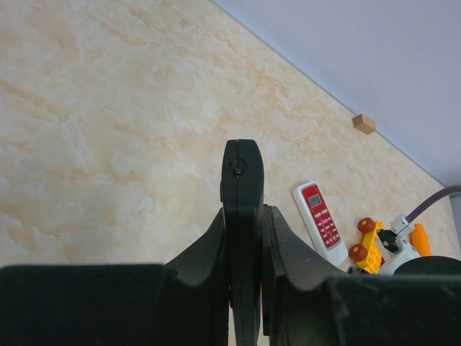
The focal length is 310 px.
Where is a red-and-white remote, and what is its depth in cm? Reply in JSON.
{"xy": [312, 207], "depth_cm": 47.8}
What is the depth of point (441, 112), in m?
0.701
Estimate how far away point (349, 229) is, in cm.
54.3
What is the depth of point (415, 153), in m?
0.825
